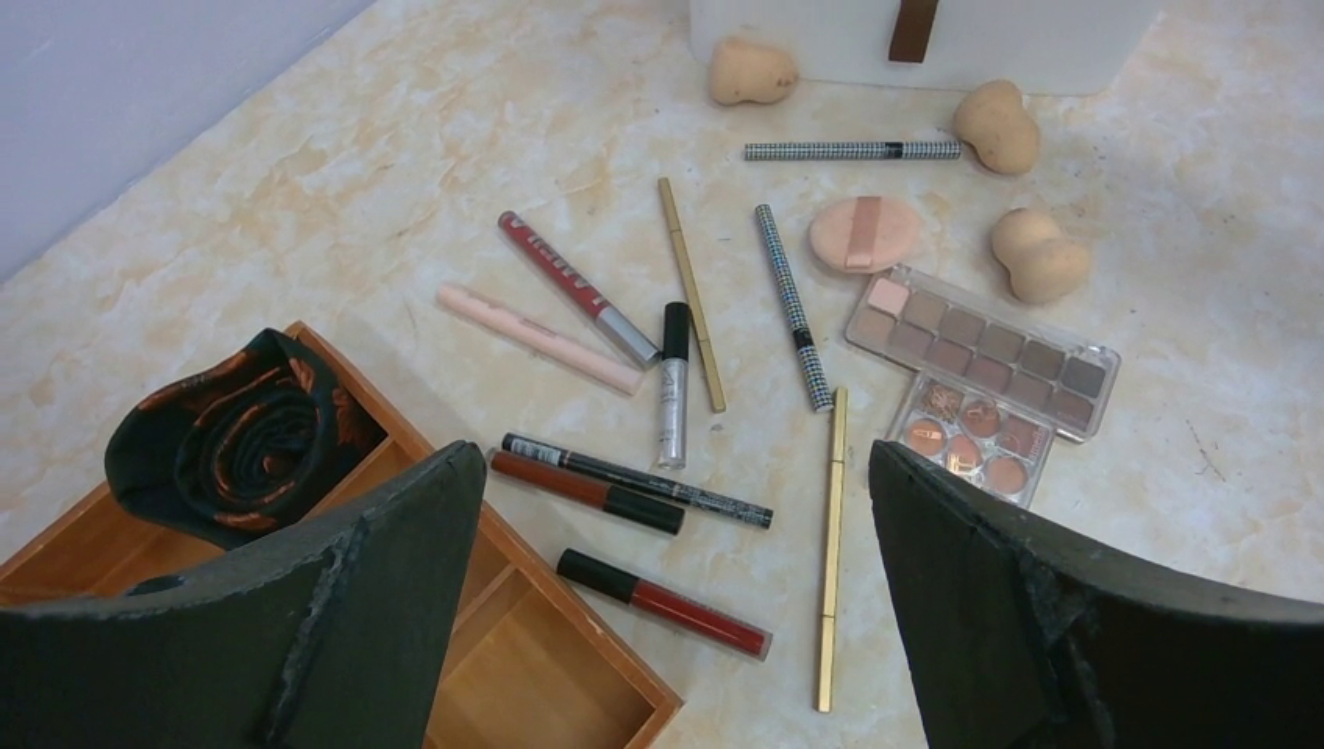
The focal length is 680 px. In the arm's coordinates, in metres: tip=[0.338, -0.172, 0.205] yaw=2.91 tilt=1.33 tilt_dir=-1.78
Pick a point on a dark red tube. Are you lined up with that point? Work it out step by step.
Dark red tube: at (664, 601)
Spot straight below the gripper: (713, 591)
Offset right in the picture ≈ -0.022 m
Offset up in the picture ≈ -0.006 m
Picture right, in the arm's axes = (cos(yaw), sin(yaw)) = (cos(2.91), sin(2.91)) = (-0.973, 0.230)
Picture up, in the arm's axes = (-sin(yaw), cos(yaw)) = (-0.230, -0.973)
Move = offset right * picture right + offset up * picture up = -0.022 * (-0.973, 0.230) + (-0.006) * (-0.230, -0.973) = (0.023, 0.001) m
Goal = tip + move = (0.338, -0.172) + (0.023, 0.001) = (0.361, -0.171) m
Distance to move = sqrt(0.023^2 + 0.001^2) = 0.023 m
Lined up (within 0.02 m)? 0.023 >= 0.02, so no
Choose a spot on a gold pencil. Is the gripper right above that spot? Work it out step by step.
Gold pencil: at (831, 546)
Spot straight below the gripper: (713, 591)
Offset right in the picture ≈ 0.056 m
Offset up in the picture ≈ 0.018 m
Picture right, in the arm's axes = (cos(yaw), sin(yaw)) = (cos(2.91), sin(2.91)) = (-0.973, 0.230)
Picture up, in the arm's axes = (-sin(yaw), cos(yaw)) = (-0.230, -0.973)
Move = offset right * picture right + offset up * picture up = 0.056 * (-0.973, 0.230) + 0.018 * (-0.230, -0.973) = (-0.059, -0.005) m
Goal = tip + move = (0.338, -0.172) + (-0.059, -0.005) = (0.279, -0.177) m
Distance to move = sqrt((-0.059)^2 + (-0.005)^2) = 0.059 m
Lined up (within 0.02 m)? 0.059 >= 0.02, so no
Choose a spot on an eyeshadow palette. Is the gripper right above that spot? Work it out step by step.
Eyeshadow palette: at (984, 344)
Spot straight below the gripper: (713, 591)
Offset right in the picture ≈ 0.147 m
Offset up in the picture ≈ 0.123 m
Picture right, in the arm's axes = (cos(yaw), sin(yaw)) = (cos(2.91), sin(2.91)) = (-0.973, 0.230)
Picture up, in the arm's axes = (-sin(yaw), cos(yaw)) = (-0.230, -0.973)
Move = offset right * picture right + offset up * picture up = 0.147 * (-0.973, 0.230) + 0.123 * (-0.230, -0.973) = (-0.171, -0.086) m
Goal = tip + move = (0.338, -0.172) + (-0.171, -0.086) = (0.167, -0.258) m
Distance to move = sqrt((-0.171)^2 + (-0.086)^2) = 0.191 m
Lined up (within 0.02 m)? 0.191 >= 0.02, so no
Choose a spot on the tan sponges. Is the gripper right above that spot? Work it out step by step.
Tan sponges: at (1039, 258)
Spot straight below the gripper: (713, 591)
Offset right in the picture ≈ 0.173 m
Offset up in the picture ≈ 0.157 m
Picture right, in the arm's axes = (cos(yaw), sin(yaw)) = (cos(2.91), sin(2.91)) = (-0.973, 0.230)
Picture up, in the arm's axes = (-sin(yaw), cos(yaw)) = (-0.230, -0.973)
Move = offset right * picture right + offset up * picture up = 0.173 * (-0.973, 0.230) + 0.157 * (-0.230, -0.973) = (-0.204, -0.113) m
Goal = tip + move = (0.338, -0.172) + (-0.204, -0.113) = (0.134, -0.285) m
Distance to move = sqrt((-0.204)^2 + (-0.113)^2) = 0.233 m
Lined up (within 0.02 m)? 0.233 >= 0.02, so no
